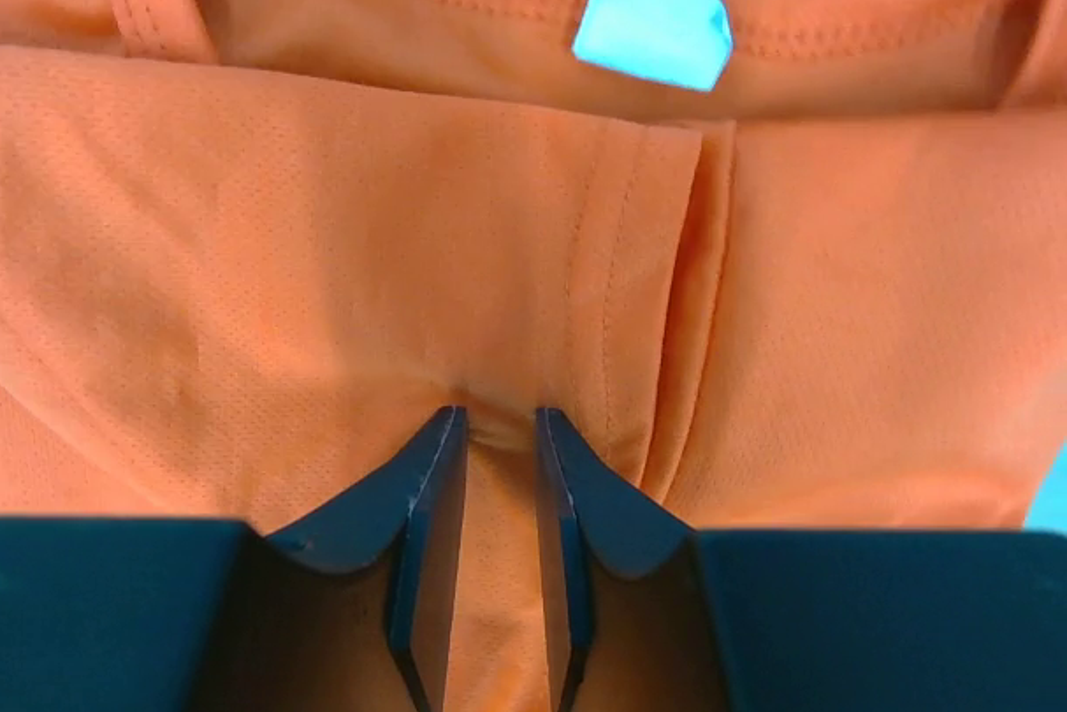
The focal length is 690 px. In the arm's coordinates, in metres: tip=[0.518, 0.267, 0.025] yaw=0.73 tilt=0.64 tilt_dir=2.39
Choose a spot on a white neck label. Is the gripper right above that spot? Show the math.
White neck label: at (654, 25)
Where the gripper would land: (494, 419)
Gap right in the picture ≈ 0.028 m
Gap up in the picture ≈ 0.078 m
Picture right, in the arm's axes = (cos(yaw), sin(yaw)) = (cos(0.73), sin(0.73)) = (0.745, 0.667)
Picture up, in the arm's axes = (-sin(yaw), cos(yaw)) = (-0.667, 0.745)
Move = gap right * picture right + gap up * picture up = 0.028 * (0.745, 0.667) + 0.078 * (-0.667, 0.745) = (-0.031, 0.077) m
Goal = tip + move = (0.518, 0.267) + (-0.031, 0.077) = (0.487, 0.344) m
Distance to move = sqrt((-0.031)^2 + 0.077^2) = 0.083 m
Lined up (within 0.02 m)? 0.083 >= 0.02, so no
